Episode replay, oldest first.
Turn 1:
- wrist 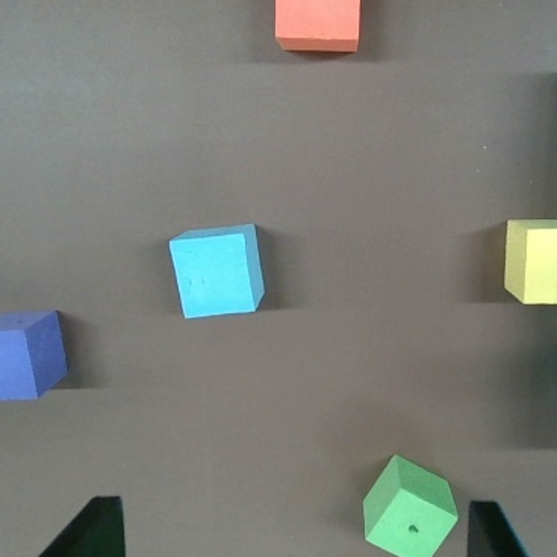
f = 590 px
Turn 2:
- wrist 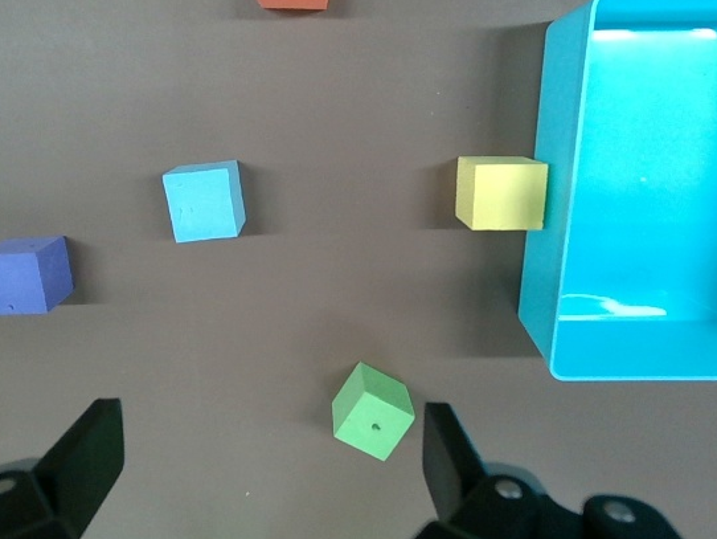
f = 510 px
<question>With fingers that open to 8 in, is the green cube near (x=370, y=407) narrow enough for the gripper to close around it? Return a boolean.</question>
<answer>True</answer>
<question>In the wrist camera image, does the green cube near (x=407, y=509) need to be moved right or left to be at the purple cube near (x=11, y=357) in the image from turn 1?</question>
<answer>Left.</answer>
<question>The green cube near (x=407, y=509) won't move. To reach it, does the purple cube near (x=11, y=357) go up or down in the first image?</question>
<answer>Down.</answer>
